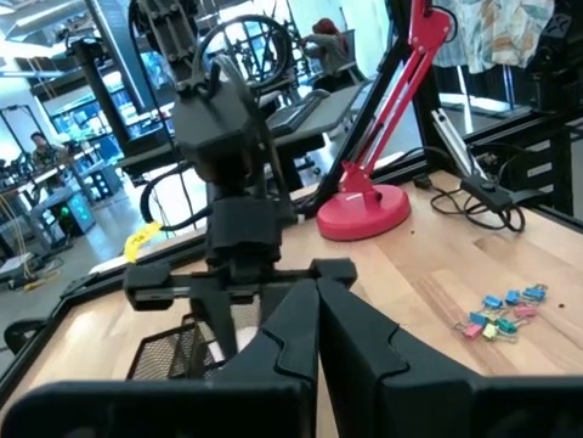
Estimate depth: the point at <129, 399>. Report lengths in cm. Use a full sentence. Seen from the camera, the point at <129, 399> lies at a depth of 3.4 cm.
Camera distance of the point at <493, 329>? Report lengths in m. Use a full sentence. Looking through the camera, the point at <493, 329> is about 0.346 m away.
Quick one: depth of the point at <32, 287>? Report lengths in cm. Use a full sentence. The point at <32, 287> lies at roughly 343.6 cm from the camera.
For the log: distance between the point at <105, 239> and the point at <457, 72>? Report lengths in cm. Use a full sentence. Going straight from the point at <105, 239> to the point at <457, 72> covers 373.9 cm.
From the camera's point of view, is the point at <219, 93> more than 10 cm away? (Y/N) Y
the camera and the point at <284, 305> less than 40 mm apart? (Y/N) N
